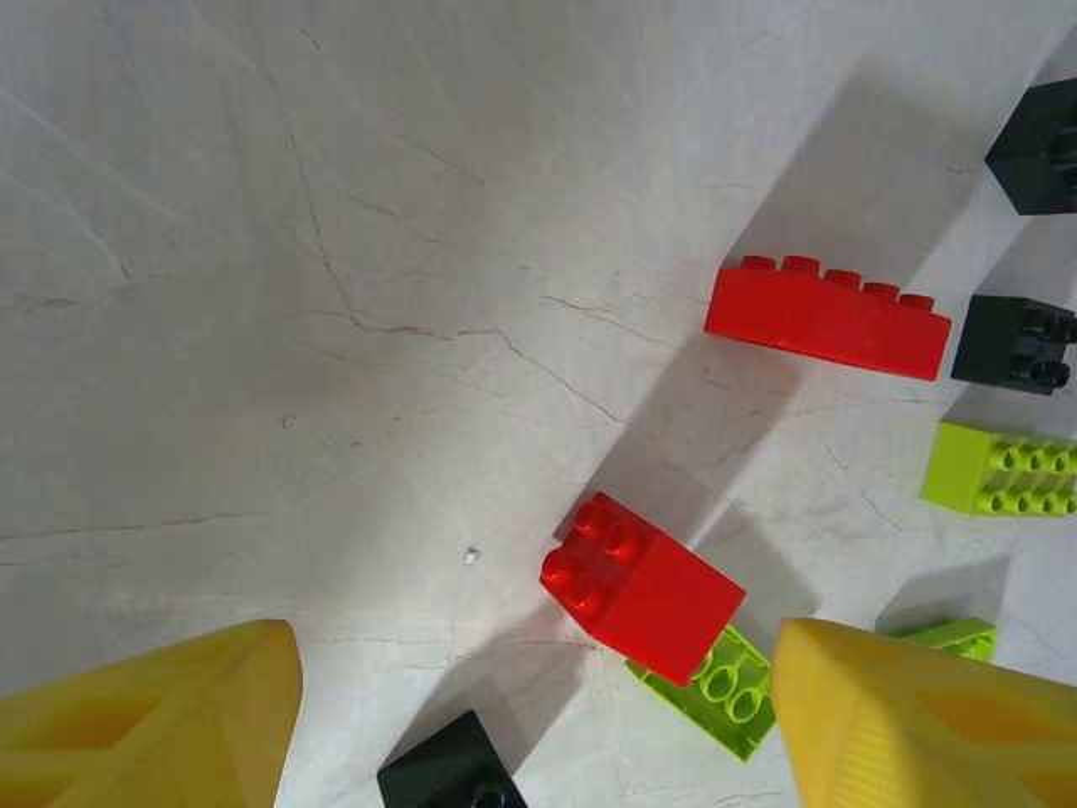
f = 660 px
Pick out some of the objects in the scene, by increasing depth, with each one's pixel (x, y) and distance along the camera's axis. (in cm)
- red toy brick: [640, 593], 16.5 cm
- red toy brick: [830, 317], 17.1 cm
- black toy brick: [458, 766], 17.3 cm
- black toy brick: [1034, 157], 21.4 cm
- lime green toy brick: [727, 697], 21.7 cm
- black toy brick: [1020, 344], 22.6 cm
- lime green toy brick: [970, 472], 23.5 cm

